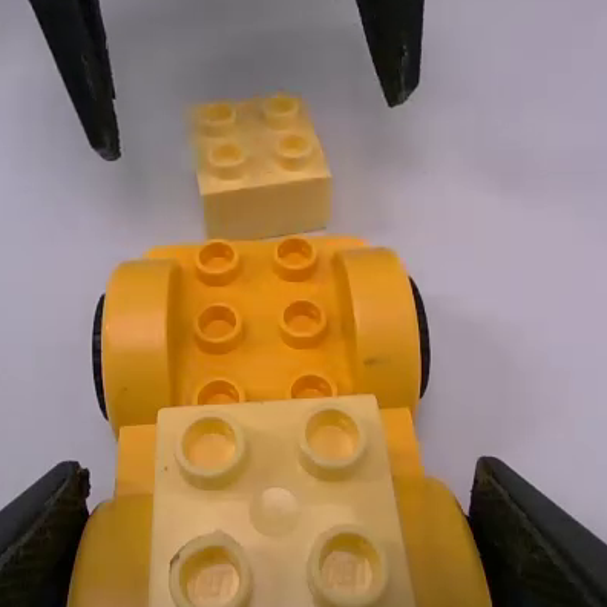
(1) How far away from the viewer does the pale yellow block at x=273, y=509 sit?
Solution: 0.077 m
